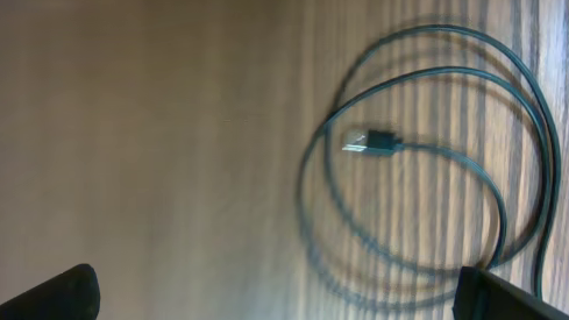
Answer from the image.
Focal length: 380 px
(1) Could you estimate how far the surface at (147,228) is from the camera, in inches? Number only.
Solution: 11.0
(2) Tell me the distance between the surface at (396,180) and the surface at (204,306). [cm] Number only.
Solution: 16.1
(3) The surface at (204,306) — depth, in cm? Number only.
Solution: 27.3
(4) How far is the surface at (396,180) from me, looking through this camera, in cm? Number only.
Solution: 23.1
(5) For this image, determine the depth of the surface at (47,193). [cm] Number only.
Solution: 30.1
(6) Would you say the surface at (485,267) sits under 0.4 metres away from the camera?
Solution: Yes.
